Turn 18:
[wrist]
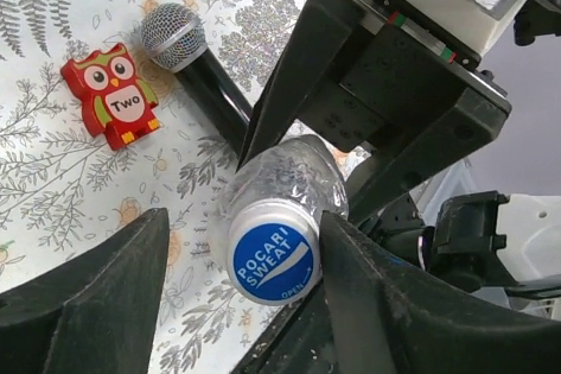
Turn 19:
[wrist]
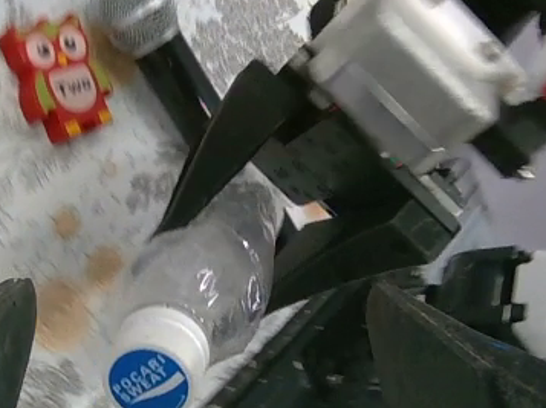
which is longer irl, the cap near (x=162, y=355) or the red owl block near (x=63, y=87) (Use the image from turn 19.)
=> red owl block
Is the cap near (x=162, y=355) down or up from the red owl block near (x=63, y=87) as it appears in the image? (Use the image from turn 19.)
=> down
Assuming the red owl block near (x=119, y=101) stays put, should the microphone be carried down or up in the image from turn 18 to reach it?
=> down
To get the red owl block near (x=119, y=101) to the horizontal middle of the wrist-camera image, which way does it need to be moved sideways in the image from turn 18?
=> right
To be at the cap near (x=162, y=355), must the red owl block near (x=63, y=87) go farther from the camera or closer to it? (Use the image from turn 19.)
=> closer
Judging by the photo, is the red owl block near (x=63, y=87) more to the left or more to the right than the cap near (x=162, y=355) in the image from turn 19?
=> left
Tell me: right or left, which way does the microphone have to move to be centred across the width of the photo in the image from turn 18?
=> right
